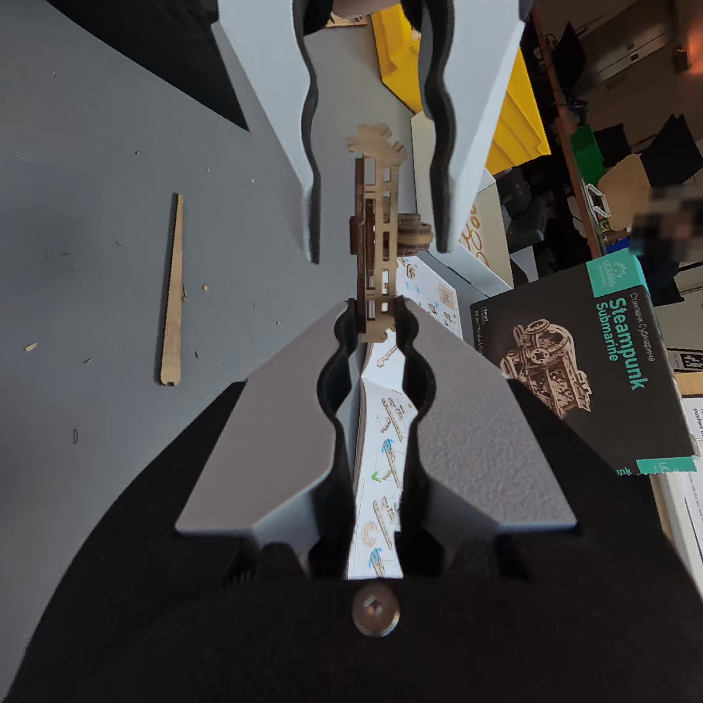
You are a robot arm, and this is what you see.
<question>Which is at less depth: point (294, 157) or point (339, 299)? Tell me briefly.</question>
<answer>Point (294, 157) sits closer.</answer>
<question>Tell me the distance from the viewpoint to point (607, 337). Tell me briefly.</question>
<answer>33.4 centimetres, roughly.</answer>
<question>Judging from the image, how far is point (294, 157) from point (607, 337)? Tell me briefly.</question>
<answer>Somewhere around 33.9 centimetres.</answer>
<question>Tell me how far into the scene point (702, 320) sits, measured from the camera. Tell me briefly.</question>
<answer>364.4 centimetres, roughly.</answer>
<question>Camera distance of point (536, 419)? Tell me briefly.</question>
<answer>The depth is 8.2 centimetres.</answer>
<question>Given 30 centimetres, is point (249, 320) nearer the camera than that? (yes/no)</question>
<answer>Yes.</answer>
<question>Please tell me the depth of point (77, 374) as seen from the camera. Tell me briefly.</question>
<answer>16.6 centimetres from the camera.</answer>
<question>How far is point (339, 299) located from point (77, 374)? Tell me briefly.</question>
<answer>Around 16.7 centimetres, point to point.</answer>
